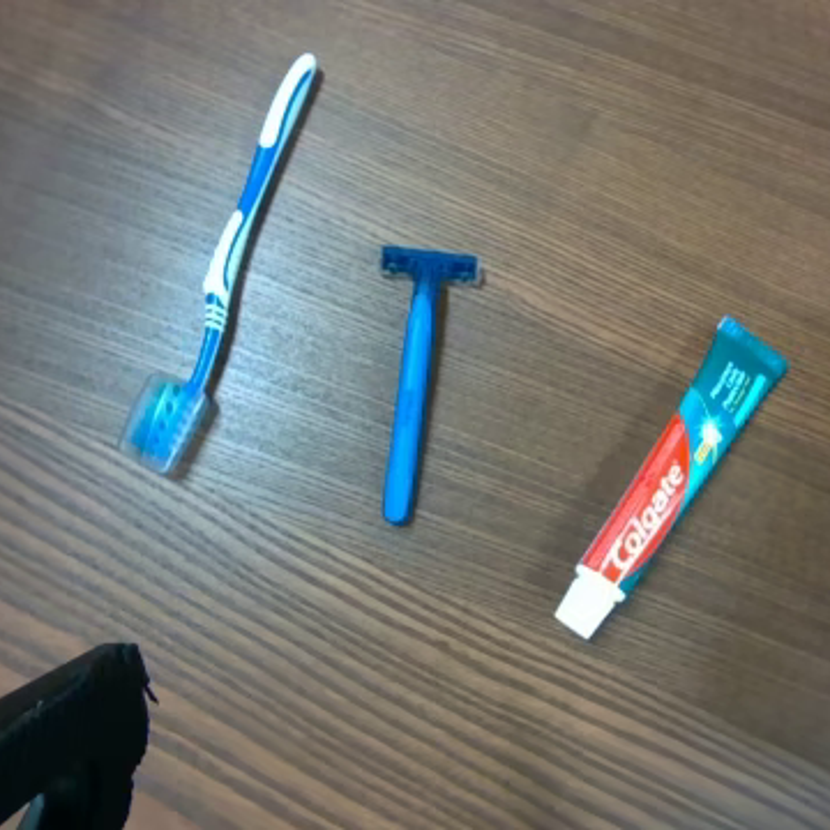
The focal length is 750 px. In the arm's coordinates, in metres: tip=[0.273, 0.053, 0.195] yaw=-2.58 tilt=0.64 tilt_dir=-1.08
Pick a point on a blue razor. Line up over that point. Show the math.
Blue razor: pixel (411, 379)
Going straight down, the gripper lands at: (477, 597)
Error right in the image ≈ -0.028 m
Error up in the image ≈ 0.085 m
Image right, in the arm's axes = (cos(yaw), sin(yaw)) = (cos(-2.58), sin(-2.58)) = (-0.846, -0.533)
Image up, in the arm's axes = (-sin(yaw), cos(yaw)) = (0.533, -0.846)
Move = error right · image right + error up · image up = -0.028 · (-0.846, -0.533) + 0.085 · (0.533, -0.846) = (0.069, -0.057) m
New position = tip + move = (0.273, 0.053) + (0.069, -0.057) = (0.342, -0.004) m
Distance to move = √(0.069² + (-0.057)²) = 0.089 m
Already lined up (within 0.02 m)? 0.089 ≥ 0.02, so no
